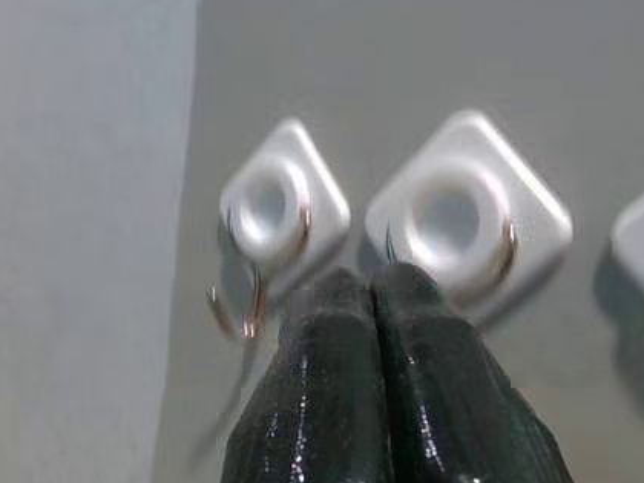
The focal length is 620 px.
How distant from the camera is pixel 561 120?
5.36 inches

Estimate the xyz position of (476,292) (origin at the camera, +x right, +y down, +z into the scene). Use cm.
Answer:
(3.5, 1.1, 14.1)

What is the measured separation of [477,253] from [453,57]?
0.170 ft

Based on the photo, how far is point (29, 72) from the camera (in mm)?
306

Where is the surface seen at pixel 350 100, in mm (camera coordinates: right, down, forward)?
(8, -40, 176)

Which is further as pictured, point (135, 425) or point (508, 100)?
point (135, 425)

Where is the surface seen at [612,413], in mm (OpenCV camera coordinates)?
(58, 34, 123)

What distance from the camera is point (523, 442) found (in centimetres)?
6.3

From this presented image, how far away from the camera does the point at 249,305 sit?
0.634 feet

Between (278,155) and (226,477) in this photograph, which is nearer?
(226,477)

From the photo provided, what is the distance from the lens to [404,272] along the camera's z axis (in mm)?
100

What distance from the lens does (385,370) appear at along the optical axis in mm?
73

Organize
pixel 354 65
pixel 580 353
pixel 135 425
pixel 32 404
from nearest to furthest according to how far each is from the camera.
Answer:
pixel 580 353
pixel 354 65
pixel 135 425
pixel 32 404

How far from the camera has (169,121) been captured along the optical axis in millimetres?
234

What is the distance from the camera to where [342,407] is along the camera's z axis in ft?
0.21

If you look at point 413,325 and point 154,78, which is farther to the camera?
point 154,78

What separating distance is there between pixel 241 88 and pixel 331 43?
0.04m

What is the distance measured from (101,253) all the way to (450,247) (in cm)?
16.6

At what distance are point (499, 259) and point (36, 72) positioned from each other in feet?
0.85

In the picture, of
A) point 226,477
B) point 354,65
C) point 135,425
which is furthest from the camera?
point 135,425

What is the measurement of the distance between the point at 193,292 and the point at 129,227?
50mm

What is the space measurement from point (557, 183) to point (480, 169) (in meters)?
0.02

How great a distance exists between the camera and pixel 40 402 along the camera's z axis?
0.915ft
